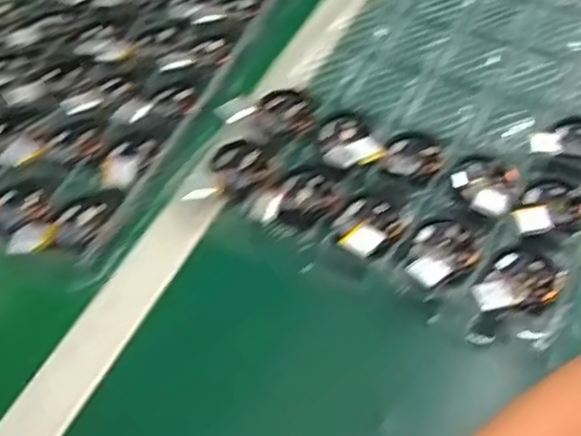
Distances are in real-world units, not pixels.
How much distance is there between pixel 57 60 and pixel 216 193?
10.34 inches

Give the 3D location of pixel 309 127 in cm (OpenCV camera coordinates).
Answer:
(1.8, -7.5, 54.4)

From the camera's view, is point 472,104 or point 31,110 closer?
point 472,104

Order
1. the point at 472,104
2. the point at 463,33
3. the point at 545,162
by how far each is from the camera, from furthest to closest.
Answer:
the point at 463,33
the point at 472,104
the point at 545,162

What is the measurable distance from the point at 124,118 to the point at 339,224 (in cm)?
22.5

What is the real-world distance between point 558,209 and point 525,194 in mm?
27

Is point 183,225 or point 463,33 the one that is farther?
point 463,33

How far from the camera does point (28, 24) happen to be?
70.2 cm

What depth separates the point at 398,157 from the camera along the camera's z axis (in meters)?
0.499

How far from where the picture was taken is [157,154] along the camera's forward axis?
556 mm

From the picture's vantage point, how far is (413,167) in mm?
495

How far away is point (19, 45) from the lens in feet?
2.253

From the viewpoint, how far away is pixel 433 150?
0.505 m

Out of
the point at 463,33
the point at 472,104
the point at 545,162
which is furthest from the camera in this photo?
the point at 463,33

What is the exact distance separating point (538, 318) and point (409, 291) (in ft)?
0.279

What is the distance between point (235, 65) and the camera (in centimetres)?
62.7

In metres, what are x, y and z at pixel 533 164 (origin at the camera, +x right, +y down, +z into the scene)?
(0.188, -0.041, 0.485)

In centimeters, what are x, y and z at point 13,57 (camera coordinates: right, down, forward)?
(-25.2, -15.3, 66.9)

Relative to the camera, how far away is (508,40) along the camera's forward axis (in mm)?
591

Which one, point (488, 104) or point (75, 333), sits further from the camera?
point (488, 104)

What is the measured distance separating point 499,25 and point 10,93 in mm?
447

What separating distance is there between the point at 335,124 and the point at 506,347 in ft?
0.765

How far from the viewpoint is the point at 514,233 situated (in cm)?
43.7
